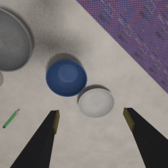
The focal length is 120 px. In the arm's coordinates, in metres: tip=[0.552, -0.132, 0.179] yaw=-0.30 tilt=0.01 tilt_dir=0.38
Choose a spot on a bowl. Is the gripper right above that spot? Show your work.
Bowl: at (66, 77)
Going straight down, the gripper lands at: (83, 56)
Offset right in the picture ≈ -0.053 m
Offset up in the picture ≈ -0.060 m
Picture right, in the arm's axes = (cos(yaw), sin(yaw)) = (cos(-0.30), sin(-0.30)) = (0.955, -0.296)
Picture up, in the arm's axes = (-sin(yaw), cos(yaw)) = (0.296, 0.955)
Move = offset right × picture right + offset up × picture up = -0.053 × (0.955, -0.296) + (-0.060) × (0.296, 0.955) = (-0.068, -0.042) m
New position = tip + move = (0.552, -0.132) + (-0.068, -0.042) = (0.484, -0.174) m
Distance to move = √((-0.068)² + (-0.042)²) = 0.080 m
Lined up (within 0.02 m)? 0.080 ≥ 0.02, so no
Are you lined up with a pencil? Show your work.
Pencil: at (10, 119)
Going straight down, the gripper lands at: (83, 56)
Offset right in the picture ≈ -0.258 m
Offset up in the picture ≈ -0.209 m
Picture right, in the arm's axes = (cos(yaw), sin(yaw)) = (cos(-0.30), sin(-0.30)) = (0.955, -0.296)
Picture up, in the arm's axes = (-sin(yaw), cos(yaw)) = (0.296, 0.955)
Move = offset right × picture right + offset up × picture up = -0.258 × (0.955, -0.296) + (-0.209) × (0.296, 0.955) = (-0.308, -0.123) m
New position = tip + move = (0.552, -0.132) + (-0.308, -0.123) = (0.244, -0.255) m
Distance to move = √((-0.308)² + (-0.123)²) = 0.332 m
Lined up (within 0.02 m)? 0.332 ≥ 0.02, so no
